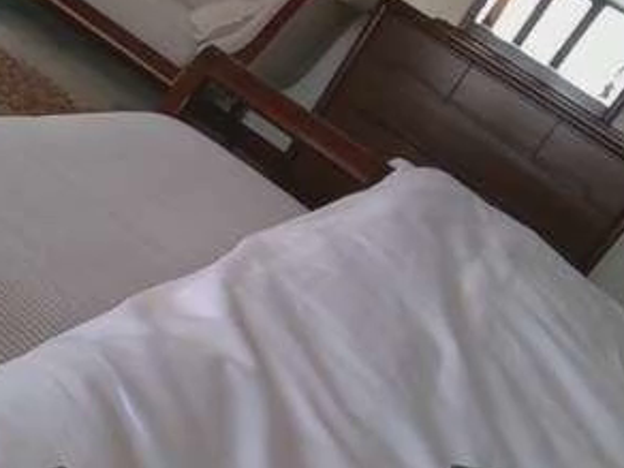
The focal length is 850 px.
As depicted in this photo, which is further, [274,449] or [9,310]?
[9,310]

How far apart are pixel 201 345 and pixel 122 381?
93 millimetres

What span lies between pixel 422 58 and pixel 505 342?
2.31 m

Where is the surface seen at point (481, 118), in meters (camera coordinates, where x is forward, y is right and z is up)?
(3.078, 0.586, 0.400)

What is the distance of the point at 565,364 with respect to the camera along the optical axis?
0.92 m

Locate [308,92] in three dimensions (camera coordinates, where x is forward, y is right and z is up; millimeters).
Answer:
(3398, -21, 553)

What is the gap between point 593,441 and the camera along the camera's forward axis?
78.7 cm

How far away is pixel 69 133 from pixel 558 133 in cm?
216.2

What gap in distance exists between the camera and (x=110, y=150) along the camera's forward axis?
127.4cm

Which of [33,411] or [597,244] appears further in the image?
[597,244]

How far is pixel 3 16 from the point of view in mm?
3329

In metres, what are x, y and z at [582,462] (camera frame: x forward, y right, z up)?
(0.697, 0.217, -0.186)

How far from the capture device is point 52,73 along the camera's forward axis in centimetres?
304.2

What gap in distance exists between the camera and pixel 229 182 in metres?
1.48

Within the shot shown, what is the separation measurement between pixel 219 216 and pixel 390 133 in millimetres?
1931

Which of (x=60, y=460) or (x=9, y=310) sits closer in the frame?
(x=60, y=460)

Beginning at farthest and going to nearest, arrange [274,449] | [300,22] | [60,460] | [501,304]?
[300,22] > [501,304] > [274,449] > [60,460]

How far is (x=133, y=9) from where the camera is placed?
306.2cm

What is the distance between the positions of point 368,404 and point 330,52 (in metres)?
2.91

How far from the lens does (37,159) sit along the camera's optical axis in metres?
1.08

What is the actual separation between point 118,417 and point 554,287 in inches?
39.90

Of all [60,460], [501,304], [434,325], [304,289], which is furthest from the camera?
[501,304]

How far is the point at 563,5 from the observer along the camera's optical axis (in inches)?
132.88
